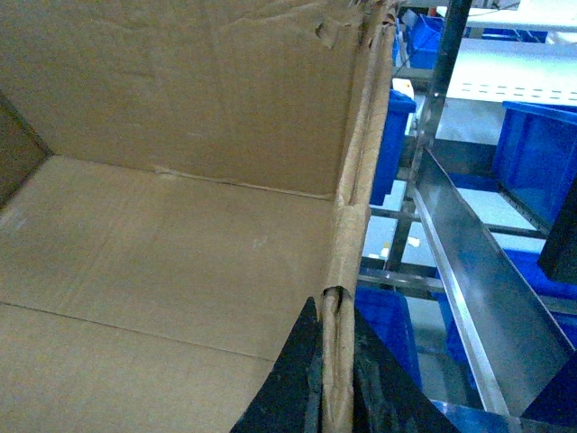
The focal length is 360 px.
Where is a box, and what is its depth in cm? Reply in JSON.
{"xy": [535, 157], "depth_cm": 69.7}
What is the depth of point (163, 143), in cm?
30.0
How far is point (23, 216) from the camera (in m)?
0.313
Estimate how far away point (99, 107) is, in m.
0.278
